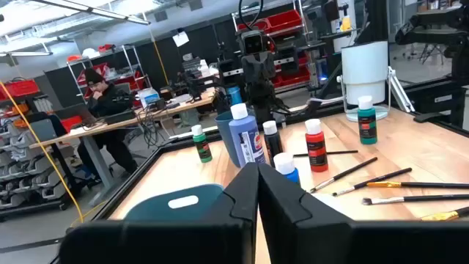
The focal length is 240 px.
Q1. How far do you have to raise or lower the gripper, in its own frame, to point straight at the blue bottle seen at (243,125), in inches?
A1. down by 2.8 in

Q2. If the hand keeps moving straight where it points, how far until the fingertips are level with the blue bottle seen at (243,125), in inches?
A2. 11.7 in

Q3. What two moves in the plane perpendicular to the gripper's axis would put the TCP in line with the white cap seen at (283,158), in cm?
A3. right by 5.5 cm; down by 8.8 cm

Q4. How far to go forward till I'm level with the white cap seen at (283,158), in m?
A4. 0.202 m

